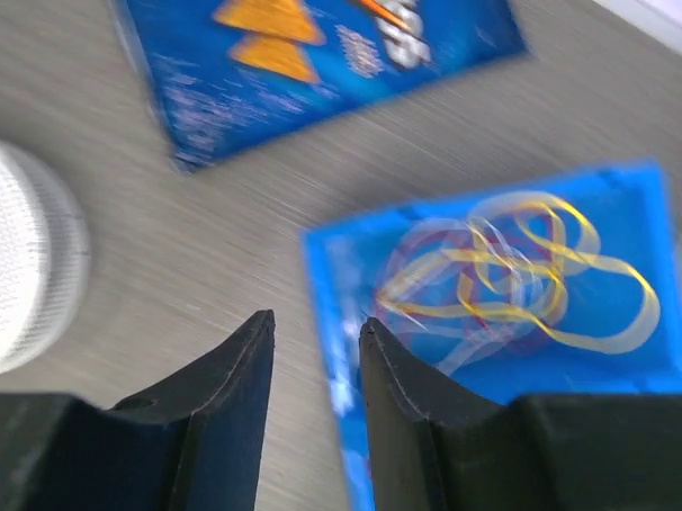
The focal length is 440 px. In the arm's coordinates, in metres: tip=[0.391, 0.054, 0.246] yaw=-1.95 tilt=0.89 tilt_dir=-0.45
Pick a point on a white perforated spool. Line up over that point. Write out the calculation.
White perforated spool: at (25, 250)
Going straight down, the gripper lands at: (295, 294)
Offset right in the image ≈ -0.185 m
Offset up in the image ≈ 0.031 m
Image right, in the arm's axes = (cos(yaw), sin(yaw)) = (cos(-1.95), sin(-1.95)) = (-0.370, -0.929)
Image up, in the arm's axes = (-sin(yaw), cos(yaw)) = (0.929, -0.370)
Move = offset right * image right + offset up * image up = -0.185 * (-0.370, -0.929) + 0.031 * (0.929, -0.370) = (0.097, 0.160) m
New position = tip + move = (0.391, 0.054) + (0.097, 0.160) = (0.488, 0.214) m
Distance to move = sqrt(0.097^2 + 0.160^2) = 0.187 m
Lined up before the move (within 0.02 m)? 0.187 >= 0.02, so no
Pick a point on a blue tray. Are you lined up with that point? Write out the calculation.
Blue tray: at (622, 199)
Going straight down, the gripper lands at: (295, 294)
Offset right in the image ≈ 0.228 m
Offset up in the image ≈ 0.073 m
Image right, in the arm's axes = (cos(yaw), sin(yaw)) = (cos(-1.95), sin(-1.95)) = (-0.370, -0.929)
Image up, in the arm's axes = (-sin(yaw), cos(yaw)) = (0.929, -0.370)
Move = offset right * image right + offset up * image up = 0.228 * (-0.370, -0.929) + 0.073 * (0.929, -0.370) = (-0.017, -0.239) m
New position = tip + move = (0.391, 0.054) + (-0.017, -0.239) = (0.374, -0.185) m
Distance to move = sqrt((-0.017)^2 + (-0.239)^2) = 0.240 m
Lined up (within 0.02 m)? 0.240 >= 0.02, so no
